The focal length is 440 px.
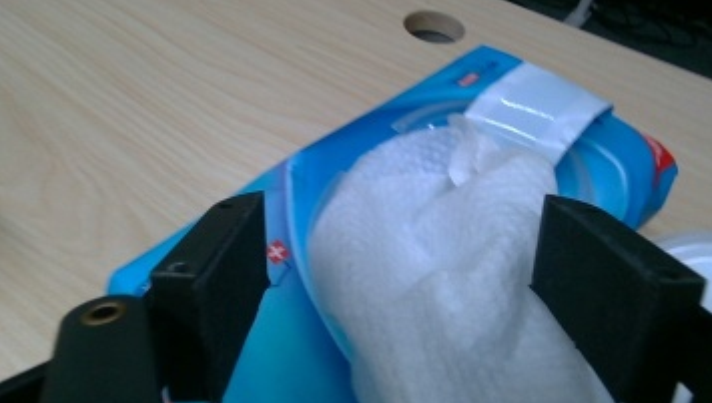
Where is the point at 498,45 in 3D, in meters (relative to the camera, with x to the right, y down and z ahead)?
(0.111, -0.122, 0.334)

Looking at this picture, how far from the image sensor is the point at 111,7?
324mm

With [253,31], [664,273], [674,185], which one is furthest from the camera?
[253,31]

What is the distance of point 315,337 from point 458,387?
0.167 feet

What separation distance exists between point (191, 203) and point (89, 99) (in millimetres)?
109

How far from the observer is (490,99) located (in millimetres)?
172

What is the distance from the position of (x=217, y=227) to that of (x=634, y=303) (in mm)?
71

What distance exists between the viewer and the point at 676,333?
2.53 inches

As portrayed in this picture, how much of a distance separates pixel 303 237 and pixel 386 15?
269 mm

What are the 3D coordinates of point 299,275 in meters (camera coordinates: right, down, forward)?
(-0.016, 0.021, 0.123)

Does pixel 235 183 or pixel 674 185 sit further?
pixel 674 185

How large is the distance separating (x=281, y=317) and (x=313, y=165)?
0.062 m

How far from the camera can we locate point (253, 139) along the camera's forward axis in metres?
0.250

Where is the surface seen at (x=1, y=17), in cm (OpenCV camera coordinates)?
(-25.3, -13.2, 30.6)

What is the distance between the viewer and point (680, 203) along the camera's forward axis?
9.64 inches

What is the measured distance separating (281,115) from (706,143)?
0.902ft

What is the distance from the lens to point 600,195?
6.59 inches

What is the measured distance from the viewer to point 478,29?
0.345m

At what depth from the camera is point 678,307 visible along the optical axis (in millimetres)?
63

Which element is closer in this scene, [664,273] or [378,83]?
[664,273]

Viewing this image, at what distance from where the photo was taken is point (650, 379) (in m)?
0.067

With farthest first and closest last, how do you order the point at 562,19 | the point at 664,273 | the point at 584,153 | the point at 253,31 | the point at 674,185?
the point at 562,19
the point at 253,31
the point at 674,185
the point at 584,153
the point at 664,273
